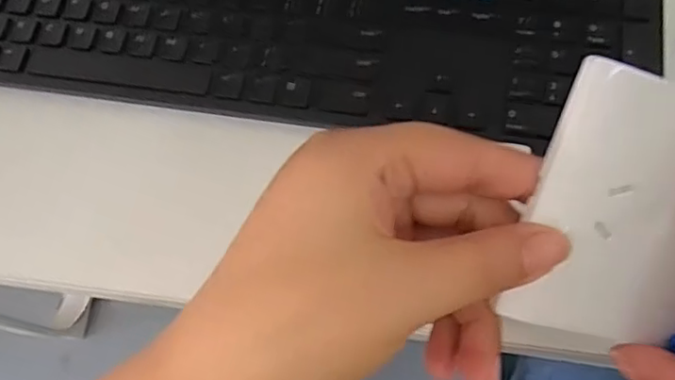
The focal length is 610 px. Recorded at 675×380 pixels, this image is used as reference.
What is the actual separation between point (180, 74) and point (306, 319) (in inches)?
8.37

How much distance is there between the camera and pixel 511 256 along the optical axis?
7.10 inches

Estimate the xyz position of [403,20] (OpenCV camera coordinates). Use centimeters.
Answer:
(3.7, -9.6, 33.7)

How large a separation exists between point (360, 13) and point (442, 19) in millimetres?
46

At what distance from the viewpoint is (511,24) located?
1.076 ft

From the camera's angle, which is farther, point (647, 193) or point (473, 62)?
point (473, 62)

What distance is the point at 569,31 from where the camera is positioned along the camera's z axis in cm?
32.5

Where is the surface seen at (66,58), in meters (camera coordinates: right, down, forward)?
(-0.156, -0.076, 0.350)

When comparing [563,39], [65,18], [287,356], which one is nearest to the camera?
[287,356]

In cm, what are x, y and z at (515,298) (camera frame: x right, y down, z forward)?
(5.7, 3.5, 19.7)

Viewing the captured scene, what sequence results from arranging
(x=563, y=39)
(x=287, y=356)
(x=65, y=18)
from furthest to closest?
(x=65, y=18)
(x=563, y=39)
(x=287, y=356)

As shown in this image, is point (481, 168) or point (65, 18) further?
point (65, 18)

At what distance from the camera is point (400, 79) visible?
0.33 metres

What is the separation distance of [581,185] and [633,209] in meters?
0.02

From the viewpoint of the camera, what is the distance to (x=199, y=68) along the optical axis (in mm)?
341

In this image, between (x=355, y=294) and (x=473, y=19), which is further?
(x=473, y=19)

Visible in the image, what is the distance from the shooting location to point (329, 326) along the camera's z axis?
0.558 ft

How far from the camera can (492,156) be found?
0.19 meters

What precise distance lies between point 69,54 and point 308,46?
0.14m

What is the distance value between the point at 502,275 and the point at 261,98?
19.1 centimetres

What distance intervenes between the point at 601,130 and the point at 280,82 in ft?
0.63

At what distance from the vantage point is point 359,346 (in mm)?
174

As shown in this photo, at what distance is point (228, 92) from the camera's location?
0.34 metres
